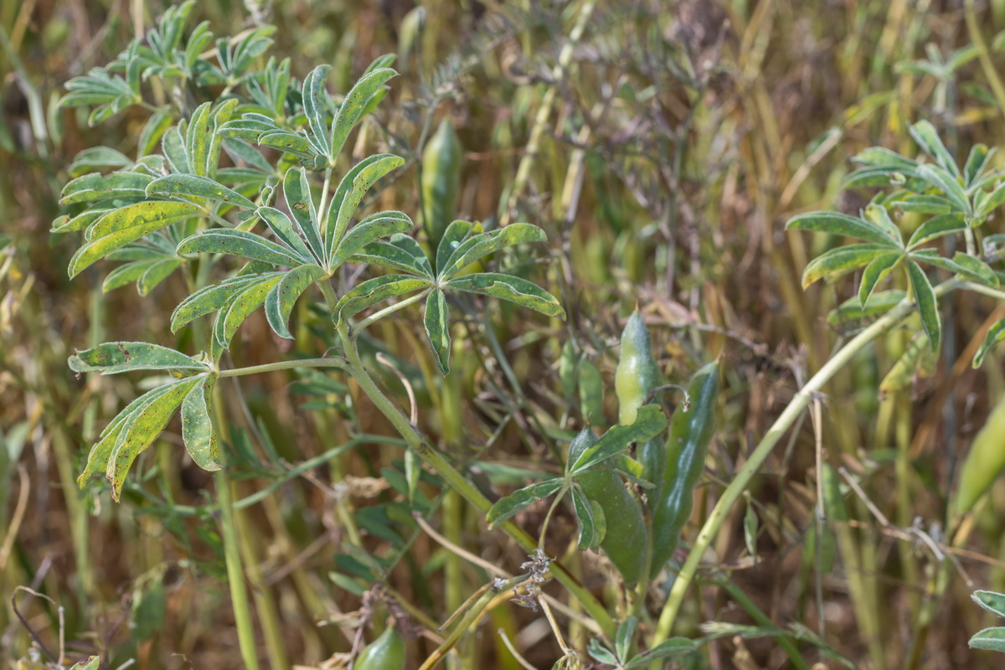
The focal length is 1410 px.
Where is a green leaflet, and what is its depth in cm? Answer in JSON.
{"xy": [131, 358], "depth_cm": 45.2}
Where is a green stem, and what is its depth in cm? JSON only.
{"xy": [769, 445], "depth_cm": 49.8}
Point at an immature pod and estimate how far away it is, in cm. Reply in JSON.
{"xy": [683, 463], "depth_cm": 50.8}
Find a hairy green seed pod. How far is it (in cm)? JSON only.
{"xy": [615, 512], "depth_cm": 48.0}
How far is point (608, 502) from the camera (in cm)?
47.9
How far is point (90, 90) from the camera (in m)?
0.55
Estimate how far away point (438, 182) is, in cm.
59.0
